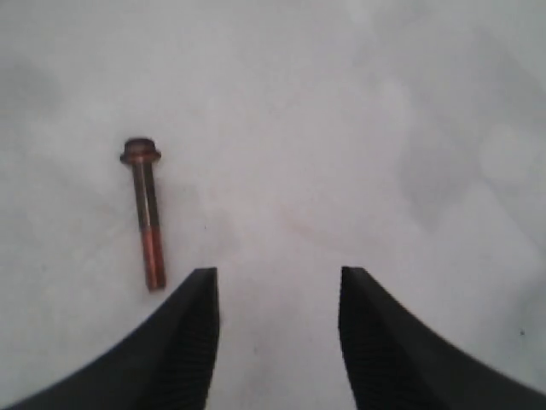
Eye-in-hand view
For this image, determine the depth of the copper-coloured bolt at 146,209. (in inches) A rough figure will do. Answer: 7 inches
How far away does the spot at pixel 232,296 sit from the point where this was shot, in inches? A rough figure will do. Answer: 8 inches
Tell me if the spot at pixel 466,365 is beyond 2 inches from the camera. Answer: Yes
